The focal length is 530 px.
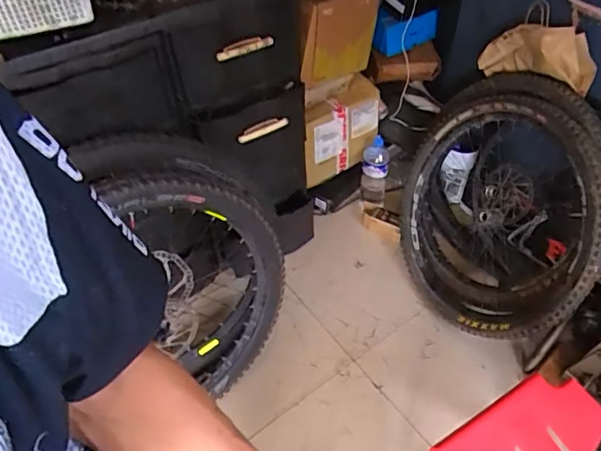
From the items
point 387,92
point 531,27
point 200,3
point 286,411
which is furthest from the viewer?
point 387,92

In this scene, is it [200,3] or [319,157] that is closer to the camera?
[200,3]

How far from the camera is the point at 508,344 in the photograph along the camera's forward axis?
1464 mm

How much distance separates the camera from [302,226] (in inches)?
64.43

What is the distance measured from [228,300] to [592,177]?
96.5cm

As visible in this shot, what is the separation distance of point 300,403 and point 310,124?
2.506 ft

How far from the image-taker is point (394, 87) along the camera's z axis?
1.598 meters

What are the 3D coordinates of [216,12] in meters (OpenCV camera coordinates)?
(-0.163, -0.432, 1.117)

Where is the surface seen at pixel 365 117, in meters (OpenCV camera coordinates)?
(0.200, -0.319, 1.568)

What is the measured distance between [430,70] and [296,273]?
2.427 ft

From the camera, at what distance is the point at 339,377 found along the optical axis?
1453mm

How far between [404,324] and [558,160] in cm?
61.5

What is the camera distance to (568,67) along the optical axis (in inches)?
50.79

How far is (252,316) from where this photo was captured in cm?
137.4

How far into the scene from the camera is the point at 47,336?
276mm

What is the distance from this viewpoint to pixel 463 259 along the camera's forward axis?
1.571 metres

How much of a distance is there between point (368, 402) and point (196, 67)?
0.934m

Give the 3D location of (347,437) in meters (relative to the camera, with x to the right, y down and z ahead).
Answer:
(0.127, 0.555, 1.372)

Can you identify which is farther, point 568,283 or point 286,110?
point 286,110

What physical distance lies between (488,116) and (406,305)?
1.911 ft

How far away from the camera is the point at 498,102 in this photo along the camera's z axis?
4.328 feet

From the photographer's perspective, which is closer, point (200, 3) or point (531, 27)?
point (200, 3)

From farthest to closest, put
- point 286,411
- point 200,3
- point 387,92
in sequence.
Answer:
point 387,92 > point 286,411 > point 200,3
